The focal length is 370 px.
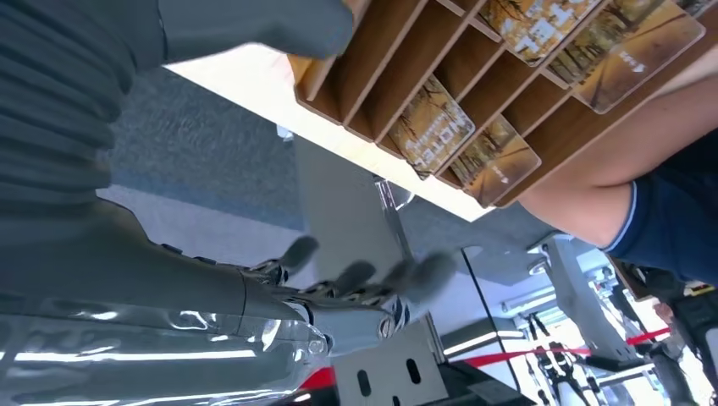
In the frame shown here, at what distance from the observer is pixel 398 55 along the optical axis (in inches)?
9.37

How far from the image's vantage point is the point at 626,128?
1.376 ft

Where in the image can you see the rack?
(407, 68)

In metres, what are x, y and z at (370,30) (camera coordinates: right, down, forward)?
(0.008, -0.113, 0.231)

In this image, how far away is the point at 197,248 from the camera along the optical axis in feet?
6.47

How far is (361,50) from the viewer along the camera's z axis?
0.777 feet

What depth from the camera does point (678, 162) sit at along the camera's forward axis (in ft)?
1.49

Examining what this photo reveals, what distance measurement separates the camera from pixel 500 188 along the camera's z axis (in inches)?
9.88

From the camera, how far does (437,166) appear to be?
24.0 cm

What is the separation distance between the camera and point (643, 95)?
204 millimetres
